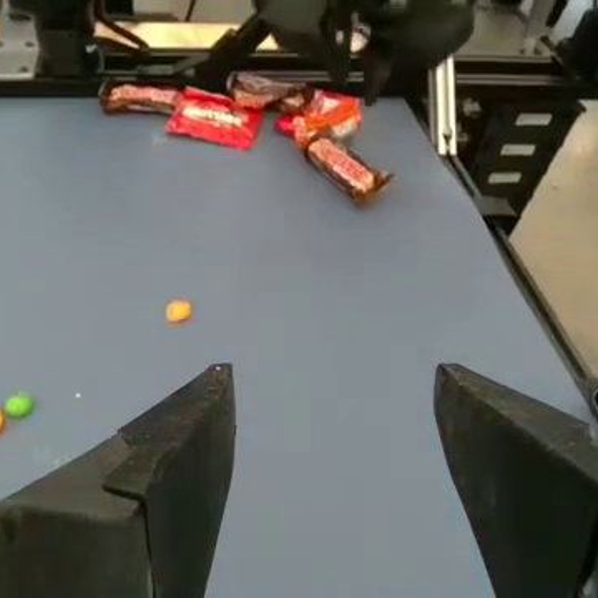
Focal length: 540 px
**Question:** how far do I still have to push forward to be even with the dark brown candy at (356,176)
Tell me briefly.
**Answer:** Roughly 382 millimeters.

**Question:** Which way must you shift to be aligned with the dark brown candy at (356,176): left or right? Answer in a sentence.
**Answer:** For the dark brown candy at (356,176), it's right.

